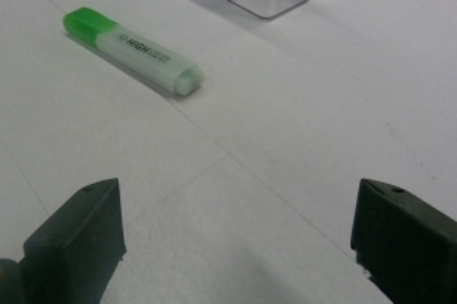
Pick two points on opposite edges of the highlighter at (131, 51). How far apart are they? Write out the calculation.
Actual size ~ 2.1 cm
Endpoints: (125, 65), (139, 37)
Size in the image = sqrt((139 - 125)**2 + (65 - 37)**2) = 31 px
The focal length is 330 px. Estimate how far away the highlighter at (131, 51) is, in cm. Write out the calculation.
Distance = focal length * actual size / size in the image = 330 * 2.1 / 31 = 22.4 cm
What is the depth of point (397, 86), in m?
0.215
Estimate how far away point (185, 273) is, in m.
0.142
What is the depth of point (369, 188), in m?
0.090
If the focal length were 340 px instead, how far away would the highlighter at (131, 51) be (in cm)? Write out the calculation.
Distance = focal length * actual size / size in the image = 340 * 2.1 / 31 = 23.0 cm
